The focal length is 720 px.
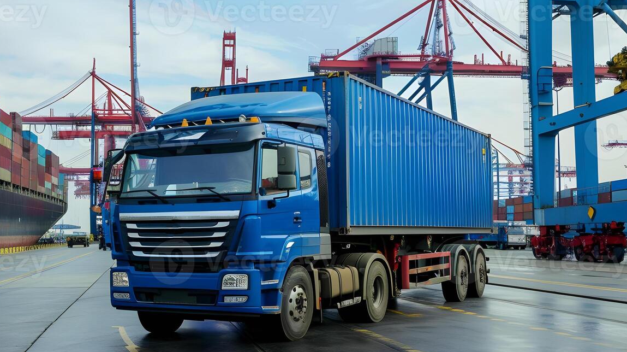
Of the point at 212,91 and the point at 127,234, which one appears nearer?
the point at 127,234

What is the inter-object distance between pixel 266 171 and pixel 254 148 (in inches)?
12.4

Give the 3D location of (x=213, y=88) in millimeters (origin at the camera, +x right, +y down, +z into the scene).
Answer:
(-1710, -1491, 12082)

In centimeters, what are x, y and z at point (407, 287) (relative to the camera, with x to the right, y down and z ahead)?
(168, 200, 1299)

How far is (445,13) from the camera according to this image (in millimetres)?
68226

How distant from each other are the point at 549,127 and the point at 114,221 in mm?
32195

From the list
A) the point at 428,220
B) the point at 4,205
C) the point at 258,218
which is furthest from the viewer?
the point at 4,205

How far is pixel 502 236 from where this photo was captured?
177ft

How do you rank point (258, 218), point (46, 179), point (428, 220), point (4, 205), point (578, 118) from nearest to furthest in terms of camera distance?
point (258, 218), point (428, 220), point (578, 118), point (4, 205), point (46, 179)

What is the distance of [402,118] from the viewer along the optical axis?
12938 mm

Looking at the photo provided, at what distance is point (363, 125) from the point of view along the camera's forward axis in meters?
11.2

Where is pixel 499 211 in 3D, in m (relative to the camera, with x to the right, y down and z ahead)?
(19.88, 3.74, 77.55)

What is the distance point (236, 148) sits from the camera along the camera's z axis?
8760 millimetres

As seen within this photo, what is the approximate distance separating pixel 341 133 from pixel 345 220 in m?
1.29

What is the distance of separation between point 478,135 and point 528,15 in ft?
77.1

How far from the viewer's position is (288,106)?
10.0 metres

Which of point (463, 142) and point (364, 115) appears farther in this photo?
point (463, 142)

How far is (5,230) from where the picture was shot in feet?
176

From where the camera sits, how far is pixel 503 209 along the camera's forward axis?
78892mm

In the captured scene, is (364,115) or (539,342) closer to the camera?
(539,342)

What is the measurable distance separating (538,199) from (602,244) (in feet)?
17.7

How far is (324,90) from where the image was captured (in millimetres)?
10949

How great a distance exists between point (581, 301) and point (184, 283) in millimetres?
9970
